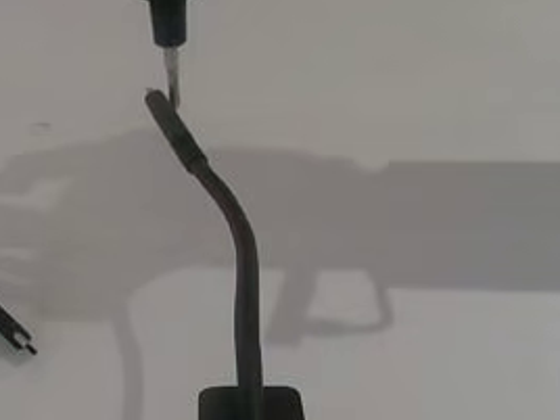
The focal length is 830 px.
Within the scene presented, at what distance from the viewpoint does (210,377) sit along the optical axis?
0.25 m

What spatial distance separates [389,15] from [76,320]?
0.21m

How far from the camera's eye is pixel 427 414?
237 millimetres

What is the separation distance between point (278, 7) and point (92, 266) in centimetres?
18.1

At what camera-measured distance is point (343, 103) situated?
1.148 ft

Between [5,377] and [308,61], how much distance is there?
0.644 feet

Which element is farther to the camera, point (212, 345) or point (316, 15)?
point (316, 15)

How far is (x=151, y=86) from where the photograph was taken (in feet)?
1.22

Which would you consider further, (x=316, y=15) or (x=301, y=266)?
(x=316, y=15)

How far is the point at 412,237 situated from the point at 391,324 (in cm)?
4.0

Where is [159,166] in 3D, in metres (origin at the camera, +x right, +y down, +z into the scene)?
(-0.048, -0.017, 0.328)

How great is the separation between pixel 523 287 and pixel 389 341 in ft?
0.16

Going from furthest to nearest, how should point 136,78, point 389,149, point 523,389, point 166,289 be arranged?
point 136,78 → point 389,149 → point 166,289 → point 523,389

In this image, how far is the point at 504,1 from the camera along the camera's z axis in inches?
15.88

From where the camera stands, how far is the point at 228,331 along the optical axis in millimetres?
263

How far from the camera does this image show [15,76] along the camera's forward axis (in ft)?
1.27

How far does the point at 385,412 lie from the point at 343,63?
0.596ft

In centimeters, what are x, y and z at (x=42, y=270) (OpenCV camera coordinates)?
(-8.5, 2.1, 28.9)

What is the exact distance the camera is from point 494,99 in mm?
345

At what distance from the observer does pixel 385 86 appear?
1.170ft

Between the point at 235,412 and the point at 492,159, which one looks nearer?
the point at 235,412

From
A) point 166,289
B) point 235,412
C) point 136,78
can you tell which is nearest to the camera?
point 235,412

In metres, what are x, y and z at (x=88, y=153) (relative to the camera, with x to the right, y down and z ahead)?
(-0.078, -0.023, 0.339)
